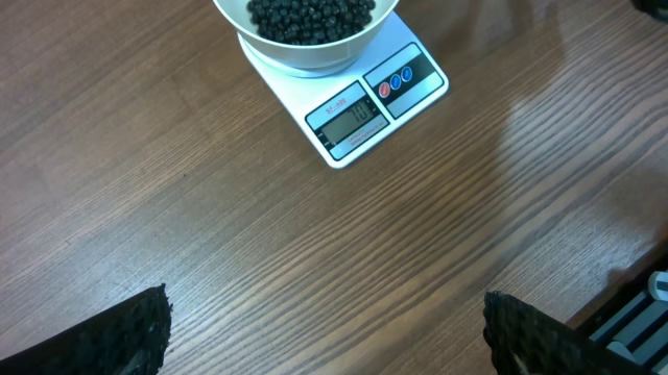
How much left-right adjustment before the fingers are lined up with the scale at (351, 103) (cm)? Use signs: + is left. -1.5
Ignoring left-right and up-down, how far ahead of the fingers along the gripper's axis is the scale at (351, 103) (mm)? 266
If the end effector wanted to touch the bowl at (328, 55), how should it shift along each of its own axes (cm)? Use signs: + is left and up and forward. [0.6, 4.8, 22.3]
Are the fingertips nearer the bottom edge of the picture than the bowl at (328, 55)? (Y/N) Y
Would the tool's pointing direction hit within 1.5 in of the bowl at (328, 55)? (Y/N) N
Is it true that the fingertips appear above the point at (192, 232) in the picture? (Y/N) N
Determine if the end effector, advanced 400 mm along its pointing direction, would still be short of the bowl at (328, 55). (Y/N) N
